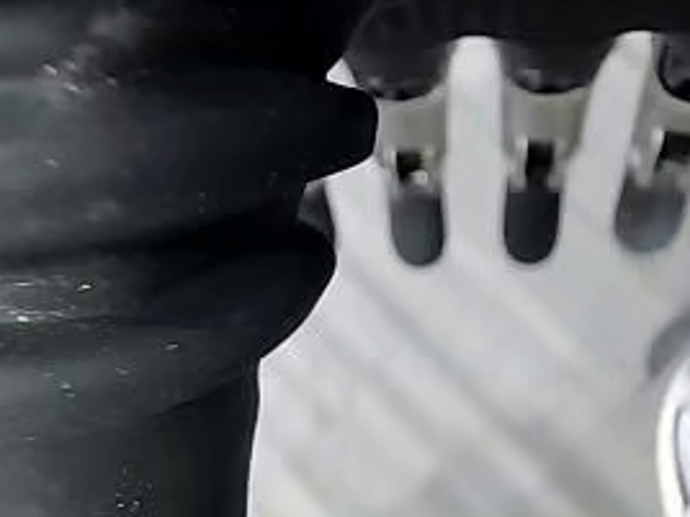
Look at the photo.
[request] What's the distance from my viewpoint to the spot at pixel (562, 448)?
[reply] 22.5 inches
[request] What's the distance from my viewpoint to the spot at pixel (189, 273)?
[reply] 2.5 inches
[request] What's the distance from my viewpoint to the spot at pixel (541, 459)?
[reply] 22.8 inches
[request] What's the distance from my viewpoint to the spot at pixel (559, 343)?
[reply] 22.6 inches
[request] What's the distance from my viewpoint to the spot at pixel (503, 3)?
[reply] 3.9 inches
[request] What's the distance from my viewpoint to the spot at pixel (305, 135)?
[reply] 2.5 inches
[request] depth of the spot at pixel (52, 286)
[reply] 2.3 inches
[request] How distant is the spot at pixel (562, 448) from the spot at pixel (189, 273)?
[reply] 22.0 inches
